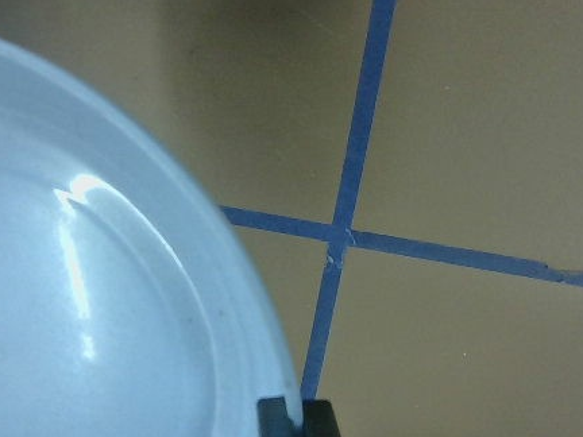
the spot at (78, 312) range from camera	21 cm
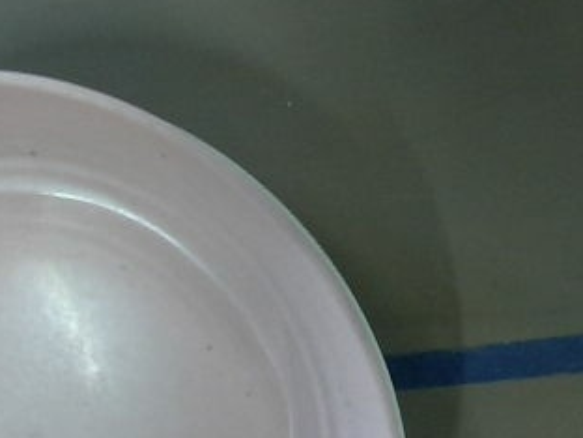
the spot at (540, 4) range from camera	21 cm
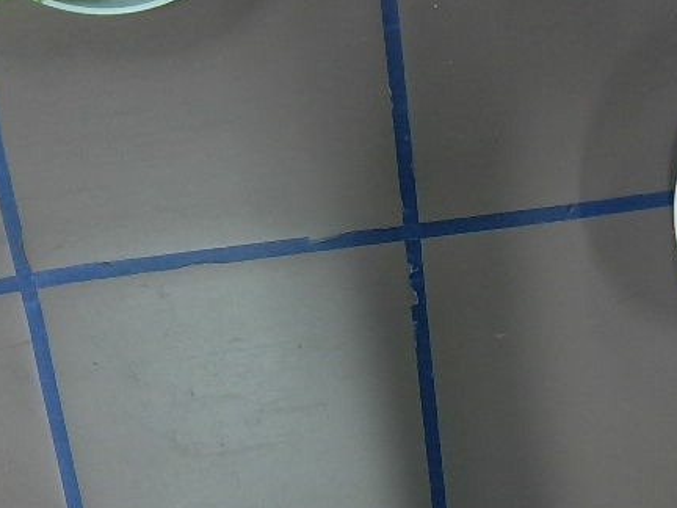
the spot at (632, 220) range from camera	46 cm
